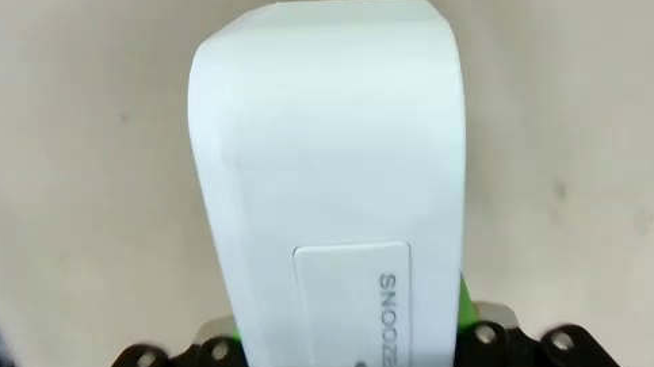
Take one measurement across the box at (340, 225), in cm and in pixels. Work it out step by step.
True size ≈ 4.5 cm
Opposite edges: (212, 232), (462, 220)
Size in the image = sqrt((462 - 212)^2 + (232 - 220)^2) = 250 px
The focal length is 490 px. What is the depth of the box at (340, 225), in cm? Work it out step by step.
Distance = focal length * true size / size in the image = 490 * 4.5 / 250 = 8.8 cm
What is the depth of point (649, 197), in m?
0.203
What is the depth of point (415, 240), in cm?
8.6
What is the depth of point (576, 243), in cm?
21.4
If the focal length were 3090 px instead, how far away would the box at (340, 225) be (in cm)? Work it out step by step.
Distance = focal length * true size / size in the image = 3090 * 4.5 / 250 = 55.6 cm
